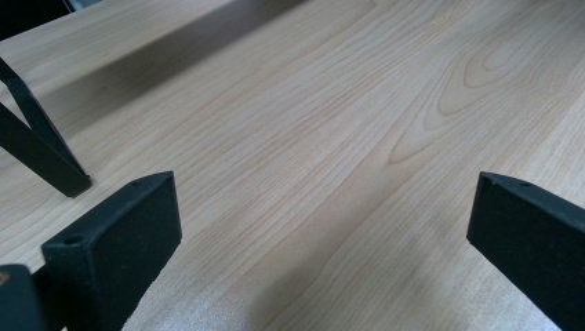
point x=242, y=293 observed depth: 12.2 centimetres
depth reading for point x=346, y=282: 12.0 centimetres
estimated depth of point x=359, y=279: 12.0 centimetres
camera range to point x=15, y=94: 24.7 centimetres
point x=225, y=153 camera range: 17.5 centimetres
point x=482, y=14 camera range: 24.2 centimetres
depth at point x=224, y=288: 12.4 centimetres
